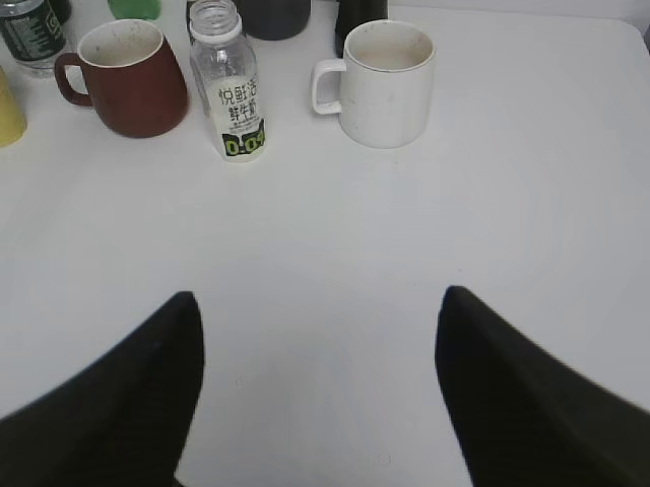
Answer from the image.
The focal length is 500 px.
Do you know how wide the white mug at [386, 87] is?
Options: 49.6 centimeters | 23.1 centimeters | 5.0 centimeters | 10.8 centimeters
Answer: 10.8 centimeters
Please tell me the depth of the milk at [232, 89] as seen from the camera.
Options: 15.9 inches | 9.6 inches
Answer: 15.9 inches
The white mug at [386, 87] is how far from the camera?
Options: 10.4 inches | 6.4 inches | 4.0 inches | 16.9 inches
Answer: 16.9 inches
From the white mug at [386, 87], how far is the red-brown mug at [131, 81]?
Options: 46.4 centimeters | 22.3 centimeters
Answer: 22.3 centimeters
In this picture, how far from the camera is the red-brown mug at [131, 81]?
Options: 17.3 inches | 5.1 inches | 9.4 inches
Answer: 17.3 inches
